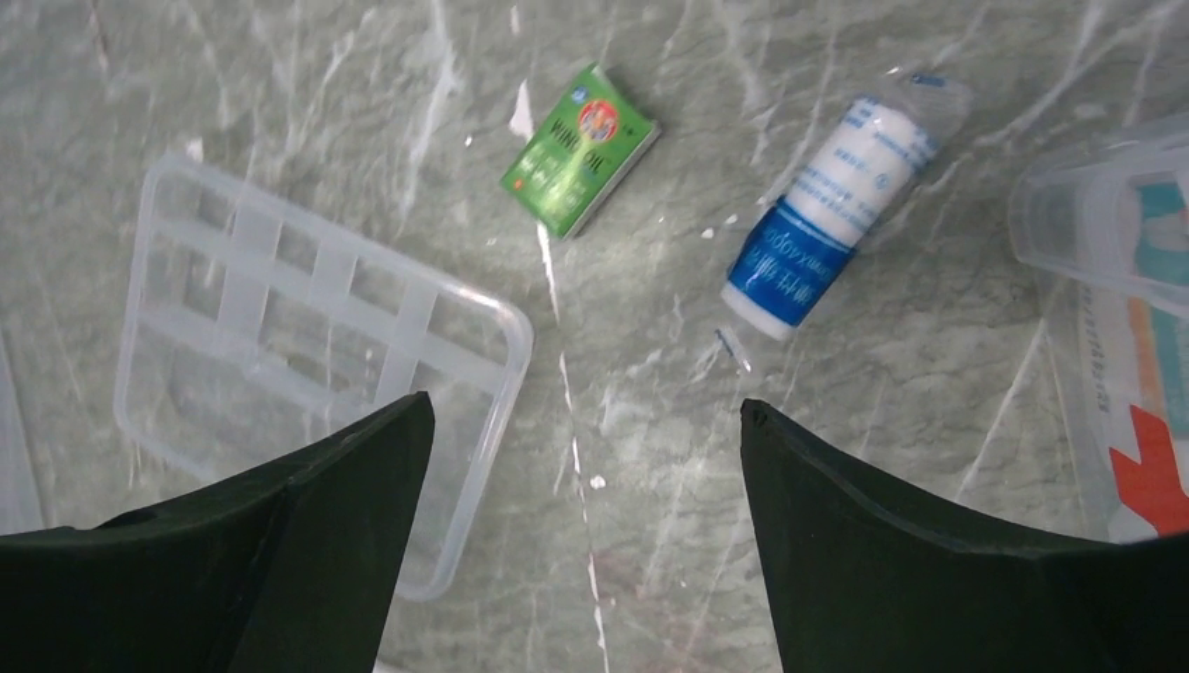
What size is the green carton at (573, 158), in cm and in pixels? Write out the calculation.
True size ≈ 5.6 cm
Opposite edges: (528, 211), (624, 99)
Apparent size = √((624 − 528)² + (211 − 99)²) = 148 px
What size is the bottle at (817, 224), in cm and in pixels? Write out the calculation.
True size ≈ 9.8 cm
Opposite edges: (743, 316), (936, 77)
Apparent size = √((936 − 743)² + (316 − 77)²) = 307 px
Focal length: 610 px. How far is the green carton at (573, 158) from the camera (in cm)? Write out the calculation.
Depth = focal length × true size ÷ apparent size = 610 × 5.6 ÷ 148 = 23.1 cm
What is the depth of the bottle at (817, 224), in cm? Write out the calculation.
Depth = focal length × true size ÷ apparent size = 610 × 9.8 ÷ 307 = 19.5 cm
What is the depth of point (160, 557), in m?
0.06
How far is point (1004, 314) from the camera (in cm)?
22.0
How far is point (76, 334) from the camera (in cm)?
35.3
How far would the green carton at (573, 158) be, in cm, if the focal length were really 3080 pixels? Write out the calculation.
Depth = focal length × true size ÷ apparent size = 3080 × 5.6 ÷ 148 = 116.5 cm
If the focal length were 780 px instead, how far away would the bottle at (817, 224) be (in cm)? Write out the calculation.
Depth = focal length × true size ÷ apparent size = 780 × 9.8 ÷ 307 = 24.9 cm
